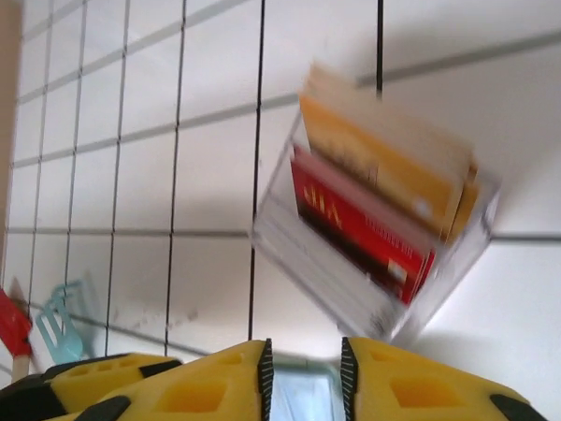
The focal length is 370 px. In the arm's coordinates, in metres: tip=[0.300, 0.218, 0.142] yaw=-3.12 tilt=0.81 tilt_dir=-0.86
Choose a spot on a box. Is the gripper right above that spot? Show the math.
Box: pixel (360, 312)
Where the gripper would land: (443, 308)
Error right in the image ~ -0.022 m
Error up in the image ~ 0.002 m
Image right, in the arm's axes = (cos(yaw), sin(yaw)) = (cos(-3.12), sin(-3.12)) = (-1.000, -0.022)
Image up, in the arm's axes = (-sin(yaw), cos(yaw)) = (0.022, -1.000)
Move = error right * image right + error up * image up = -0.022 * (-1.000, -0.022) + 0.002 * (0.022, -1.000) = (0.022, -0.002) m
Target = tip + move = (0.300, 0.218) + (0.022, -0.002) = (0.322, 0.216) m
Distance to move = sqrt(0.022**2 + (-0.002)**2) = 0.022 m
Lined up (within 0.02 m)? 0.022 >= 0.02, so no
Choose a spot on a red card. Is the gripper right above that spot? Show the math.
Red card: pixel (355, 227)
Where the gripper would land: (443, 308)
Error right in the image ~ -0.025 m
Error up in the image ~ 0.043 m
Image right, in the arm's axes = (cos(yaw), sin(yaw)) = (cos(-3.12), sin(-3.12)) = (-1.000, -0.022)
Image up, in the arm's axes = (-sin(yaw), cos(yaw)) = (0.022, -1.000)
Move = error right * image right + error up * image up = -0.025 * (-1.000, -0.022) + 0.043 * (0.022, -1.000) = (0.026, -0.042) m
Target = tip + move = (0.300, 0.218) + (0.026, -0.042) = (0.326, 0.176) m
Distance to move = sqrt(0.026**2 + (-0.042)**2) = 0.049 m
Lined up (within 0.02 m)? 0.049 >= 0.02, so no
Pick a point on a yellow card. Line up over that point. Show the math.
Yellow card: pixel (374, 148)
Where the gripper would land: (443, 308)
Error right in the image ~ -0.004 m
Error up in the image ~ 0.072 m
Image right, in the arm's axes = (cos(yaw), sin(yaw)) = (cos(-3.12), sin(-3.12)) = (-1.000, -0.022)
Image up, in the arm's axes = (-sin(yaw), cos(yaw)) = (0.022, -1.000)
Move = error right * image right + error up * image up = -0.004 * (-1.000, -0.022) + 0.072 * (0.022, -1.000) = (0.006, -0.072) m
Target = tip + move = (0.300, 0.218) + (0.006, -0.072) = (0.306, 0.146) m
Distance to move = sqrt(0.006**2 + (-0.072)**2) = 0.072 m
Lined up before moving (within 0.02 m)? 0.072 >= 0.02, so no
